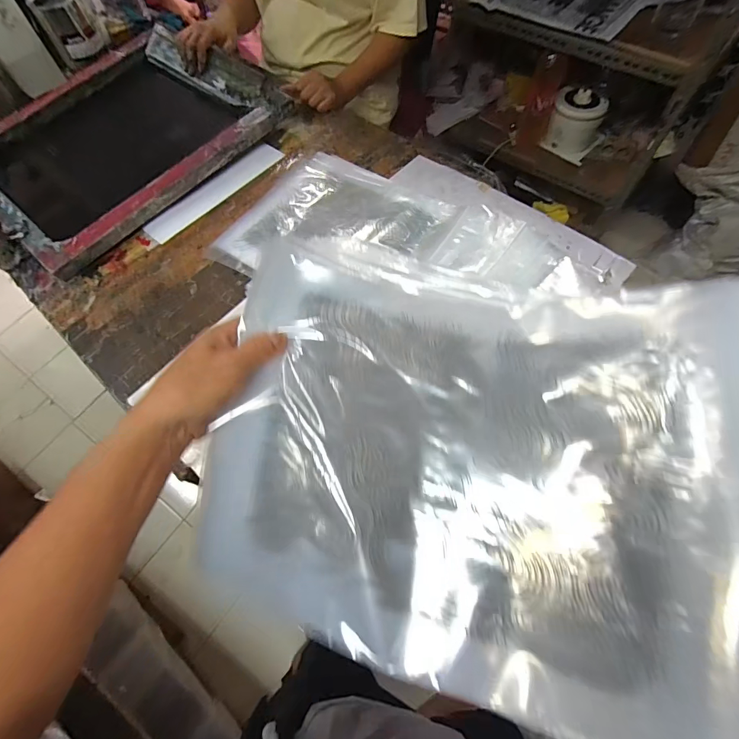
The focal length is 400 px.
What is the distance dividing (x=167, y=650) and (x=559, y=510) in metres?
1.251

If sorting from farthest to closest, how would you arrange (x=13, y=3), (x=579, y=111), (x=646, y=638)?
(x=579, y=111)
(x=13, y=3)
(x=646, y=638)

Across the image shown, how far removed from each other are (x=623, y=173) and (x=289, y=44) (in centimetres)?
109.6

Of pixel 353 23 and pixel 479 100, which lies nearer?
pixel 353 23

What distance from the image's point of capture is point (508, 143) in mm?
1488

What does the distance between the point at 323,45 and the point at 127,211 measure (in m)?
0.656

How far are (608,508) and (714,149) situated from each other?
1607mm

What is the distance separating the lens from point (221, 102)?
2.998 ft

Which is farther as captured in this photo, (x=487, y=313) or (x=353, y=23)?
(x=353, y=23)

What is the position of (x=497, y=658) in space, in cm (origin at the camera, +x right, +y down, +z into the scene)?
(8.8, 19.8, 27.5)

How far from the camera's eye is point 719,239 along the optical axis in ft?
4.618

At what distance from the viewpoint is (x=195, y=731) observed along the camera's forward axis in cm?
100.1

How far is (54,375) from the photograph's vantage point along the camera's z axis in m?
1.616

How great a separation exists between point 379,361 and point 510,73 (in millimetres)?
1728

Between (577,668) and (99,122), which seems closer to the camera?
(577,668)

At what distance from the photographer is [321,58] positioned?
101.6cm

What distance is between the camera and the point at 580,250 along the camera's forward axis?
0.681 metres

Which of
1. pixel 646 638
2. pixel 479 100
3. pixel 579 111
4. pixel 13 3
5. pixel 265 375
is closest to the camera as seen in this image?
pixel 646 638

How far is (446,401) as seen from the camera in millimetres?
335

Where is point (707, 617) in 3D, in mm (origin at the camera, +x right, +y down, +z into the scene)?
(195, 143, 231)

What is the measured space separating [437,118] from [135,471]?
171.5cm

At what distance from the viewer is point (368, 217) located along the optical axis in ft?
2.345

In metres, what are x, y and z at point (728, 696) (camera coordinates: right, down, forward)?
(0.197, 0.180, 0.220)
